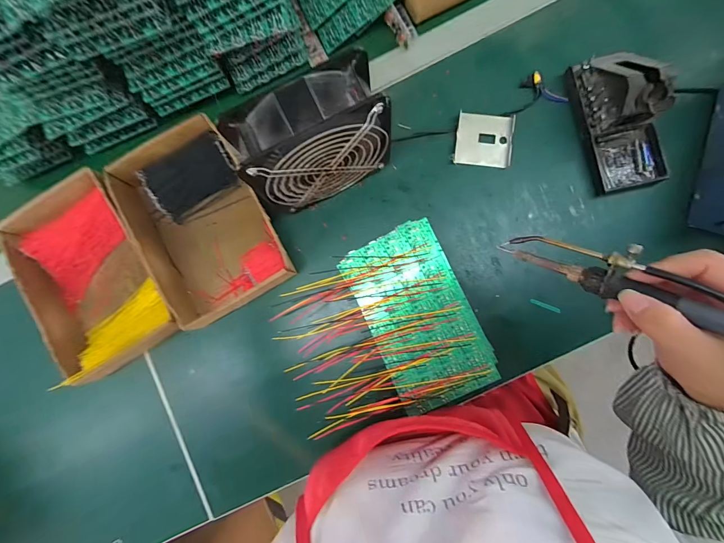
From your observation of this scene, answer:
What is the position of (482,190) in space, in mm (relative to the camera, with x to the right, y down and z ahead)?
(152, -102, 407)

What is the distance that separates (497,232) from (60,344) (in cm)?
55.6

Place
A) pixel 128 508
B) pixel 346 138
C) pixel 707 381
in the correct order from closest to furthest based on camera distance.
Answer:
pixel 707 381, pixel 346 138, pixel 128 508

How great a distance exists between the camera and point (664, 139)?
0.402m

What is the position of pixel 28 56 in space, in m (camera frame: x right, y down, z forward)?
(-0.331, -0.214, 0.321)

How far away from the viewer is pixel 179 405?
419 millimetres

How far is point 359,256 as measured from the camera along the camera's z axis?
0.362 metres

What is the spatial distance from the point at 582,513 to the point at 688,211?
37.3cm

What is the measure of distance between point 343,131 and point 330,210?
13.7 centimetres

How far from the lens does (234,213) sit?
431mm

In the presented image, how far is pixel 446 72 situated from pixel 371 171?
0.166m

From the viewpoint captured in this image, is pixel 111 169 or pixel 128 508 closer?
pixel 111 169

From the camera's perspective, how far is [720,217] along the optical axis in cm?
34.9

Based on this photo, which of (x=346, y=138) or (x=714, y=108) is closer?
(x=346, y=138)

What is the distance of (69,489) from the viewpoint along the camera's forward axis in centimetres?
45.6

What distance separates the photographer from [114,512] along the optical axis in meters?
0.454

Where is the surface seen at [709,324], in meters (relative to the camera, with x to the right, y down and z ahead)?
(0.216, 0.033, 0.201)

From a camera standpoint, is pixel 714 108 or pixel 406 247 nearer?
pixel 406 247

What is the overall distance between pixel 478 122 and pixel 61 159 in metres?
0.575

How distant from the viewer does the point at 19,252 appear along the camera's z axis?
411 mm

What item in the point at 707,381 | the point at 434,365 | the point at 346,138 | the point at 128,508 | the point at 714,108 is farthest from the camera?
the point at 128,508

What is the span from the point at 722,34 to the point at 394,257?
0.494 metres

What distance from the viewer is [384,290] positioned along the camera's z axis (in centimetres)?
35.1
